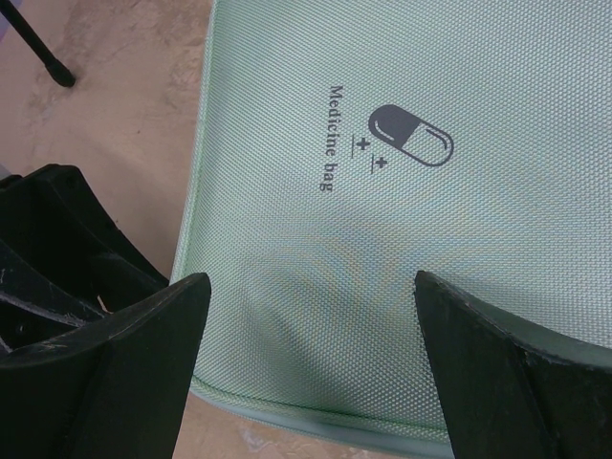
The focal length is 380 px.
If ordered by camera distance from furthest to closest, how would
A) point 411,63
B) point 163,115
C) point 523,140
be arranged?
1. point 163,115
2. point 411,63
3. point 523,140

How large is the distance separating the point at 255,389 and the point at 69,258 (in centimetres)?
14.8

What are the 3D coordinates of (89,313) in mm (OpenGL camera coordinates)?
(-116, -40, -193)

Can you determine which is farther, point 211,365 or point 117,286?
point 117,286

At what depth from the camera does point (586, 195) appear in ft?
0.451

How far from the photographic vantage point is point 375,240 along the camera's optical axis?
0.160 meters

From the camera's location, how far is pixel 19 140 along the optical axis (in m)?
0.422

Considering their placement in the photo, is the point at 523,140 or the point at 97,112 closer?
the point at 523,140

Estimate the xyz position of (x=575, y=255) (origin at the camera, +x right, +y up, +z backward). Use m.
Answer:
(0.092, -0.007, -0.131)

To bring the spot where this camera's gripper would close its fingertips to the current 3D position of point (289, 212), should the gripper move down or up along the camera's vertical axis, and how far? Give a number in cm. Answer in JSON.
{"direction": "up", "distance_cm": 2.8}

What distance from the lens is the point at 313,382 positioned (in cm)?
15.8

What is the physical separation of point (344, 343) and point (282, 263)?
0.045m

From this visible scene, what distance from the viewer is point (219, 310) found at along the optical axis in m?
0.181

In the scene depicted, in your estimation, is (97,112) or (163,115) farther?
(97,112)

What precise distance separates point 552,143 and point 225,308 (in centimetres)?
15.6

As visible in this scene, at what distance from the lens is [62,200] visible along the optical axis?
0.681ft

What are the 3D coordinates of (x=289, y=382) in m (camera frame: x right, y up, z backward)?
(-0.011, -0.063, -0.162)

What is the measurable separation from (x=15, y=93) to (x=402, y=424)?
545 mm

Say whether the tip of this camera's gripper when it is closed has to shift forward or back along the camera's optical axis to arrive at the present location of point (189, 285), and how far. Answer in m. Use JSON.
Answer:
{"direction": "back", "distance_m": 0.022}

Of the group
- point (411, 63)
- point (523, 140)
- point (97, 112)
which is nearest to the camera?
point (523, 140)

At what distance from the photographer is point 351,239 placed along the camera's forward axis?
16.3cm

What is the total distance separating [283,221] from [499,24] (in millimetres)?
127

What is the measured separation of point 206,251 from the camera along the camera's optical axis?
0.628 ft

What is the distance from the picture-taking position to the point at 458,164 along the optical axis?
0.154 m

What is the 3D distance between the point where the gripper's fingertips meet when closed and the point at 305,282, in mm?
18

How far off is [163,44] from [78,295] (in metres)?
0.260

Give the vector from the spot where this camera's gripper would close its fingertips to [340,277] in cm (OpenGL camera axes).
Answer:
(1.3, 0.0, -1.3)
